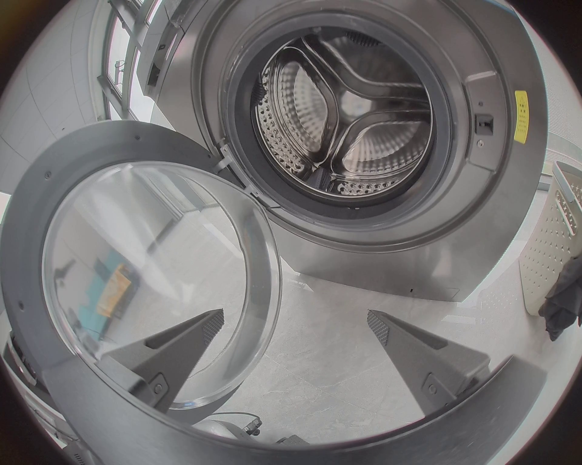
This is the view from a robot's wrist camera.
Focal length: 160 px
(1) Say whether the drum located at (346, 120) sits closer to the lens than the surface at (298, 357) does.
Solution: Yes
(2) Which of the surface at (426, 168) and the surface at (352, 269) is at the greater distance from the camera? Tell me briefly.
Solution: The surface at (352, 269) is deeper.
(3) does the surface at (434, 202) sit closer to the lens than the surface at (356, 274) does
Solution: Yes
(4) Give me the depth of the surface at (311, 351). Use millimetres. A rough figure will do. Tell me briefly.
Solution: Roughly 415 mm.
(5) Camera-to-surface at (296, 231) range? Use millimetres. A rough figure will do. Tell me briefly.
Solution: It's about 379 mm away.
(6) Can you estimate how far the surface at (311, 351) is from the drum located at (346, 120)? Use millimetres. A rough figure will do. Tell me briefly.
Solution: It's about 687 mm.
